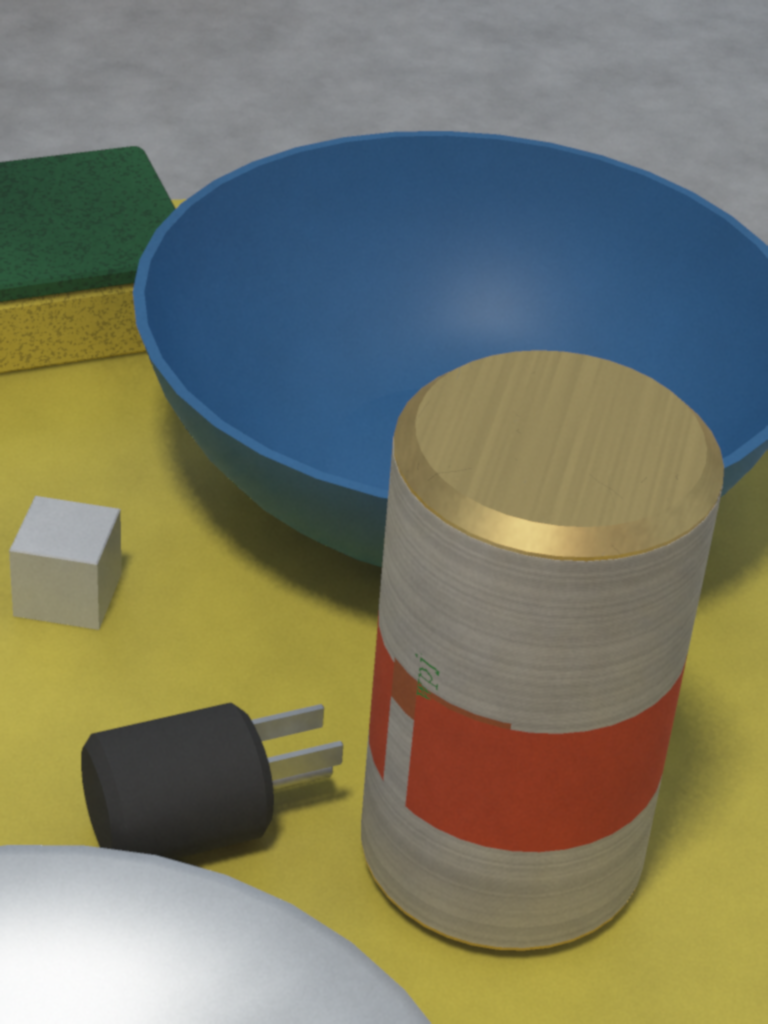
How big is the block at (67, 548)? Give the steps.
Real span: about 3.1 cm
Edges: (56, 622), (74, 502)
Apparent span = sqrt((74 - 56)^2 + (622 - 502)^2) = 121 px
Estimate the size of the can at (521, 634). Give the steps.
Real span: about 13.2 cm
Edges: (458, 940), (580, 354)
Apparent span = sqrt((580 - 458)^2 + (940 - 354)^2) = 599 px
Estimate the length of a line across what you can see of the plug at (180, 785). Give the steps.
Real span: about 6.0 cm
Edges: (87, 806), (342, 749)
Apparent span = sqrt((342 - 87)^2 + (806 - 749)^2) = 261 px
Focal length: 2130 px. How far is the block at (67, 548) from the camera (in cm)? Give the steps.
Depth = focal length * real span / apparent span = 2130 * 3.1 / 121 = 54.6 cm
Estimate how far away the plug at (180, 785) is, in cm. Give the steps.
Depth = focal length * real span / apparent span = 2130 * 6.0 / 261 = 49.0 cm
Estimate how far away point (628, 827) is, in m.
0.459
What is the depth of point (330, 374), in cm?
63.0
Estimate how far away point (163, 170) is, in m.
2.083
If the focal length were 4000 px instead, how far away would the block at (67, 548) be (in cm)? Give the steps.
Depth = focal length * real span / apparent span = 4000 * 3.1 / 121 = 102.5 cm
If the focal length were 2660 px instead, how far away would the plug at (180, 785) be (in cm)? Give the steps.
Depth = focal length * real span / apparent span = 2660 * 6.0 / 261 = 61.1 cm
